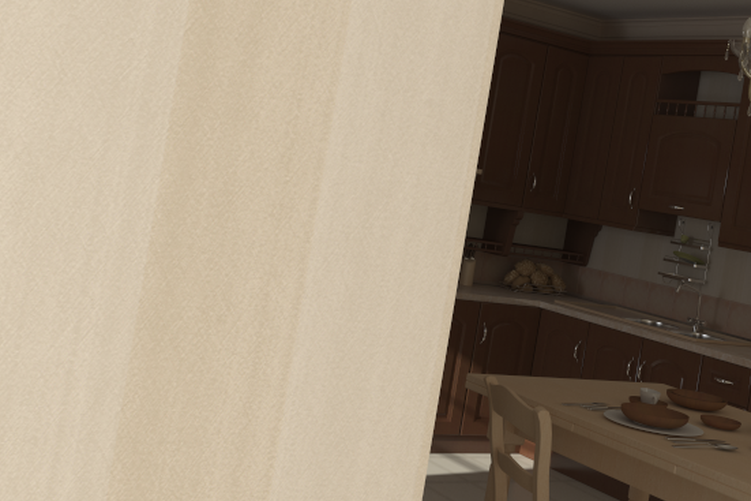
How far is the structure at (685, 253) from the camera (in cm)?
643.2
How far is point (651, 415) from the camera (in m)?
3.567
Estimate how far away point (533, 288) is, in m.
6.954
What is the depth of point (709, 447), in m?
3.349
